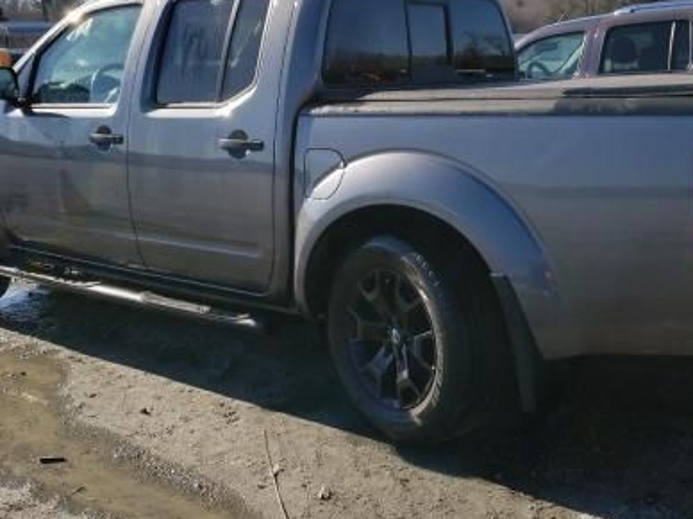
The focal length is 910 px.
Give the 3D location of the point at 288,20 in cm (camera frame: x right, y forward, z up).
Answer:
(-27, 414, 110)

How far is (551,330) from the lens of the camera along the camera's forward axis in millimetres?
3325

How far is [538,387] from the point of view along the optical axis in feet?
11.4

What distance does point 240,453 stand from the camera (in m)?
3.97

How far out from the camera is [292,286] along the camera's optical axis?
166 inches

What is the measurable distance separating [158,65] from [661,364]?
9.48 ft

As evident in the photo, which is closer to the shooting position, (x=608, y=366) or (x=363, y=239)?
(x=608, y=366)

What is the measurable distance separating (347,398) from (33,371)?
1.85 meters

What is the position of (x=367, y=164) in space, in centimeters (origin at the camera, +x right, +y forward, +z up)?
(8, 375, 39)

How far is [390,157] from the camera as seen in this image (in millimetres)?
3668

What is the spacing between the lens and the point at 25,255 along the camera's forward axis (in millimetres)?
5640

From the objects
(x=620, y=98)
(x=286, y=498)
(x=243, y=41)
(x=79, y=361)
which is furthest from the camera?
(x=79, y=361)

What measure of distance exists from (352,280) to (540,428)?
1059 mm

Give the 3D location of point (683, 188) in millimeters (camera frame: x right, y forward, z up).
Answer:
(1089, 2920, 231)

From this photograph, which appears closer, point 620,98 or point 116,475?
point 620,98

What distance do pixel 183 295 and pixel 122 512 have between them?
1415mm

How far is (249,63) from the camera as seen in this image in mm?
4288

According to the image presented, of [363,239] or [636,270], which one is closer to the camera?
[636,270]

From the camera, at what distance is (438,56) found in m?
4.85

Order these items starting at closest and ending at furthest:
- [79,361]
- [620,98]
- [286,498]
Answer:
[620,98]
[286,498]
[79,361]

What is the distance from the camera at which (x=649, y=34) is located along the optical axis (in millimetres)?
7345

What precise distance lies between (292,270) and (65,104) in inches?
77.0

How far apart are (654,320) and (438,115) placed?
1.11 m
